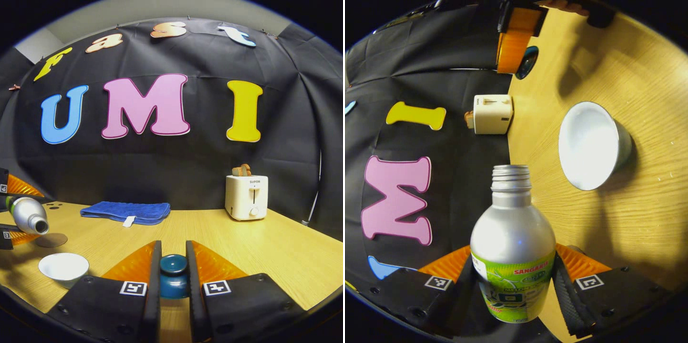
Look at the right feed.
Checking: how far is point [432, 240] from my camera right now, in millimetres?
around 421 millimetres
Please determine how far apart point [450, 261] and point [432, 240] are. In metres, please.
around 0.450 metres
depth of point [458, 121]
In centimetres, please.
around 66.5 centimetres
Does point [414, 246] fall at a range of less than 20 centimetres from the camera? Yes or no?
no
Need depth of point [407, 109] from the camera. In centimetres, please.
around 56.7 centimetres
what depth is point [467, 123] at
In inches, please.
around 26.0 inches
